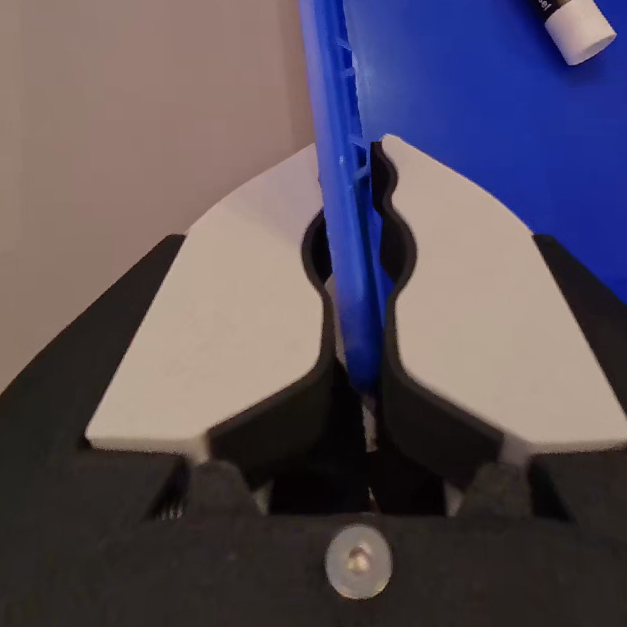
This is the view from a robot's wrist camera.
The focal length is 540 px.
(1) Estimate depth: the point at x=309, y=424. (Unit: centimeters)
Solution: It's roughly 7.7 cm from the lens.
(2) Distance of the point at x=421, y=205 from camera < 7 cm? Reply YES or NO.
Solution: NO
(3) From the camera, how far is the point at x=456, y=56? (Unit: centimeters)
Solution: Maybe 18.4 cm.
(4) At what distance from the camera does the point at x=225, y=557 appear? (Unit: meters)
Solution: That's 0.057 m.
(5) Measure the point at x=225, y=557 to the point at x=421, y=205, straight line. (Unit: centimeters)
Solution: Approximately 6.5 cm.
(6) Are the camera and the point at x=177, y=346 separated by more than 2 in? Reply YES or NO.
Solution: YES
